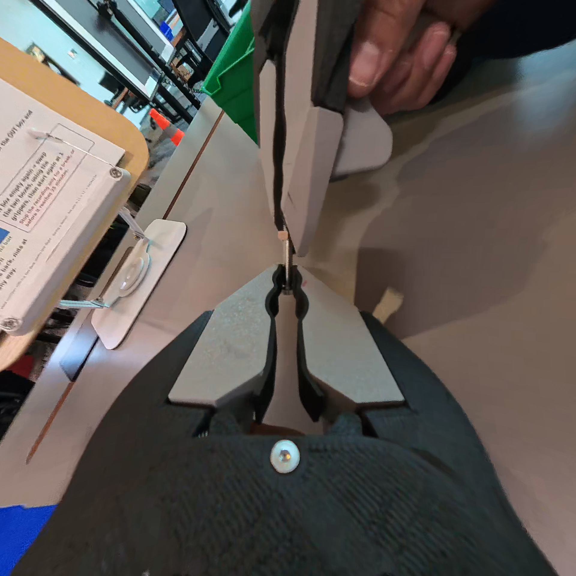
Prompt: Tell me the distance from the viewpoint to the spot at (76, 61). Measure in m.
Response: I'd say 4.546 metres.

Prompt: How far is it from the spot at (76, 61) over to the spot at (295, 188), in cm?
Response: About 729.7 centimetres, straight-line.

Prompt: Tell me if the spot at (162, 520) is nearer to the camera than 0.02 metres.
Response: no

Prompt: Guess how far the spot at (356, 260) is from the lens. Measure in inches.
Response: About 7.7 inches from the camera.

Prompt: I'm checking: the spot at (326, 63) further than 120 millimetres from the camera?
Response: no

